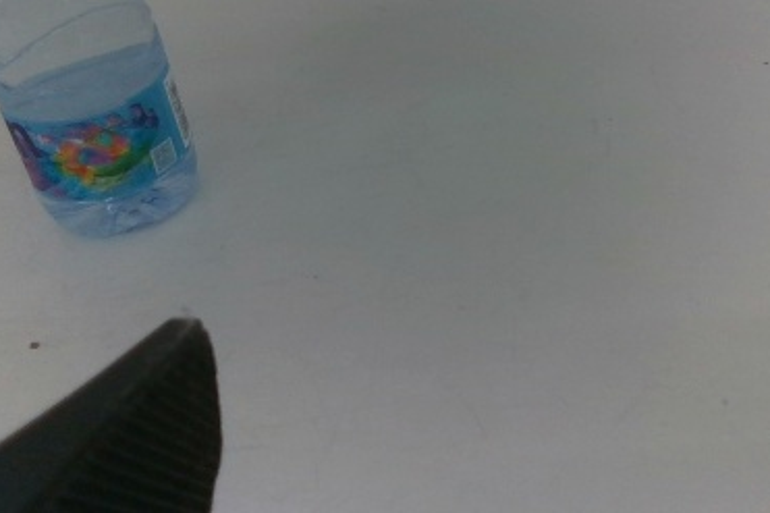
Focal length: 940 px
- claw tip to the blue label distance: 27.7 cm
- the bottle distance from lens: 33.6 cm
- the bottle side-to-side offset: 14.4 cm to the left
